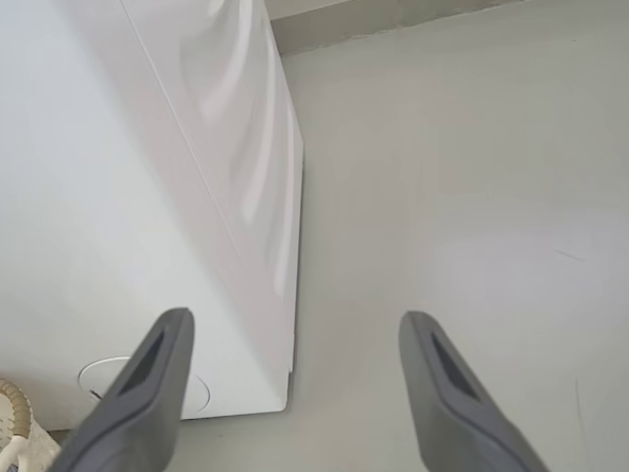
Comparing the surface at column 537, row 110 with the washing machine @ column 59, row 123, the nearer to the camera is the washing machine @ column 59, row 123.
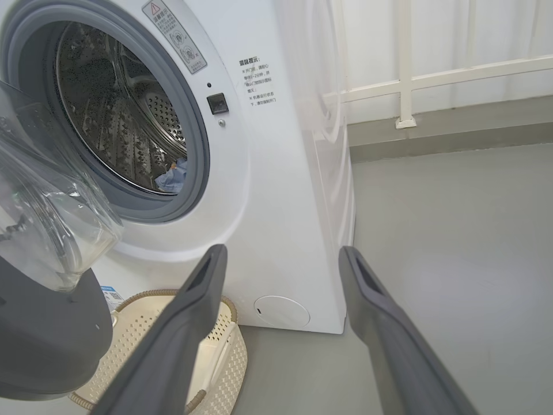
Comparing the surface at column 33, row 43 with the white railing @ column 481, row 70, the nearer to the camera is the surface at column 33, row 43.
